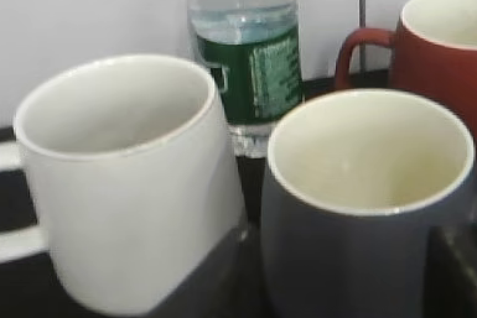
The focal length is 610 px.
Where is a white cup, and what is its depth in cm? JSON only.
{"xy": [126, 177], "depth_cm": 22.6}
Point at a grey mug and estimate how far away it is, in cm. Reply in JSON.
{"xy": [364, 213], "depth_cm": 19.5}
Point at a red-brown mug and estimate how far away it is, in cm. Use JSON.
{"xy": [475, 66], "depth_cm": 29.1}
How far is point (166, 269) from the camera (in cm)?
25.3
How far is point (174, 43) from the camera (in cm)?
38.2
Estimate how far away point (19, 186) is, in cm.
33.8
